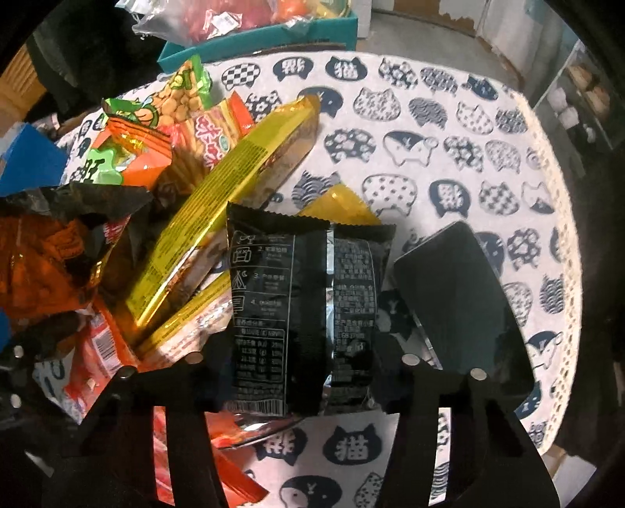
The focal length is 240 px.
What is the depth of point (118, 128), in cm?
10.5
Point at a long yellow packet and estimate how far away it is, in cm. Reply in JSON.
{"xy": [257, 166], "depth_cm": 13.4}
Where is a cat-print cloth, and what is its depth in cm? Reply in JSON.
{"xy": [437, 147], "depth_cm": 16.7}
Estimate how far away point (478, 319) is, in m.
0.13
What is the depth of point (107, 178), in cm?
10.3
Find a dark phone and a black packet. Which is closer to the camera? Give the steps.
Dark phone: pixel (448, 283), depth ~ 13.8 cm
Black packet: pixel (307, 279), depth ~ 9.9 cm
Depths: 9.9 < 13.8
Answer: black packet
